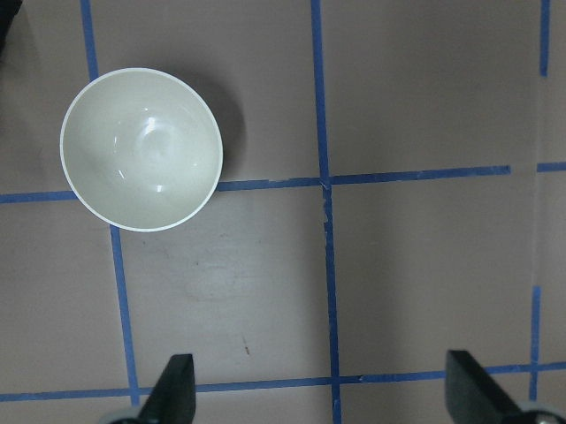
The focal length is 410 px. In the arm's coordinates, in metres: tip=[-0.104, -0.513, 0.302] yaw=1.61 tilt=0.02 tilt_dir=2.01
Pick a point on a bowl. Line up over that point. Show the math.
Bowl: pixel (140, 145)
Spot straight below the gripper: (292, 236)
Error right in the picture ~ -0.166 m
Error up in the picture ~ 0.105 m
Picture right, in the arm's axes = (cos(yaw), sin(yaw)) = (cos(1.61), sin(1.61)) = (-0.039, 0.999)
Picture up, in the arm's axes = (-sin(yaw), cos(yaw)) = (-0.999, -0.039)
Move = error right * picture right + error up * picture up = -0.166 * (-0.039, 0.999) + 0.105 * (-0.999, -0.039) = (-0.098, -0.170) m
New position = tip + move = (-0.104, -0.513) + (-0.098, -0.170) = (-0.202, -0.683) m
Distance to move = sqrt((-0.098)**2 + (-0.170)**2) = 0.196 m
Already lined up (within 0.02 m)? 0.196 >= 0.02, so no
